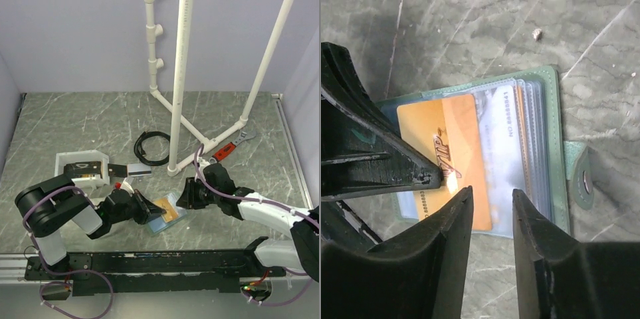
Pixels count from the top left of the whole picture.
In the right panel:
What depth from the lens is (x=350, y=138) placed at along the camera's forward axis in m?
0.189

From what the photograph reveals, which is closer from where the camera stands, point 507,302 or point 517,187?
point 517,187

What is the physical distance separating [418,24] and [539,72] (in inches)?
4.14

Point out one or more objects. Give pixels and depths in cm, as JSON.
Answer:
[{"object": "card holder", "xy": [551, 133], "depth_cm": 15.6}, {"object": "orange card", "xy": [444, 159], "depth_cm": 18.8}]

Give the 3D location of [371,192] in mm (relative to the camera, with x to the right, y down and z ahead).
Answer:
(-69, 21, 188)

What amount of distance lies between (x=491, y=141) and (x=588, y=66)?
6.6 cm

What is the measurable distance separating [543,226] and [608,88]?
0.085m

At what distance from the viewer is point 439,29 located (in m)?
0.198

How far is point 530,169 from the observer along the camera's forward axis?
0.521 ft

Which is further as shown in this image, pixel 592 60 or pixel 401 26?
pixel 401 26

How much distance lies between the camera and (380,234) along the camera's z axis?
0.965 feet

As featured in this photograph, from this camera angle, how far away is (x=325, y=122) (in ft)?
0.622

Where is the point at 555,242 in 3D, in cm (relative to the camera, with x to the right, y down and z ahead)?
(2.1, 2.3, 7.7)

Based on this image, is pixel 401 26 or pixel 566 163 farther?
pixel 401 26

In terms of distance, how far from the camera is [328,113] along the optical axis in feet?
0.618

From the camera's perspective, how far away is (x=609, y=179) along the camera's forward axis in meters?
0.146

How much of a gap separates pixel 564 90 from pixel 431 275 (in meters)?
0.120

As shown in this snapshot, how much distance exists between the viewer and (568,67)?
148 mm
